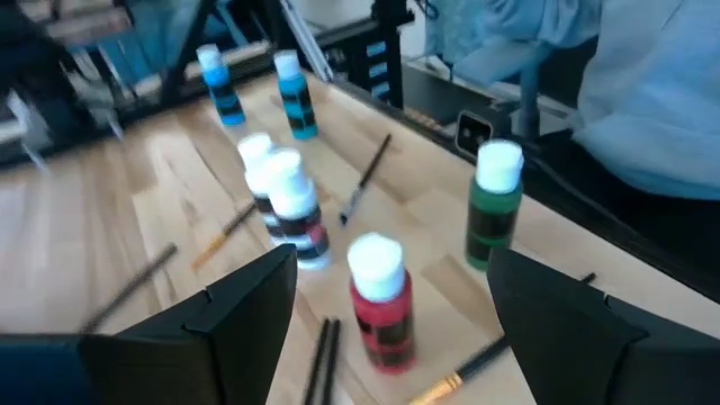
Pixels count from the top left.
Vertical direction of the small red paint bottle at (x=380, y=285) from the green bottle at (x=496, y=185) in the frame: down
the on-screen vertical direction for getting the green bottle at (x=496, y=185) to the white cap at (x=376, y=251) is down
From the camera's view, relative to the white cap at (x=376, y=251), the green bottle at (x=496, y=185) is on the right.
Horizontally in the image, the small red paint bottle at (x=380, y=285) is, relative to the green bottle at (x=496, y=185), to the left.
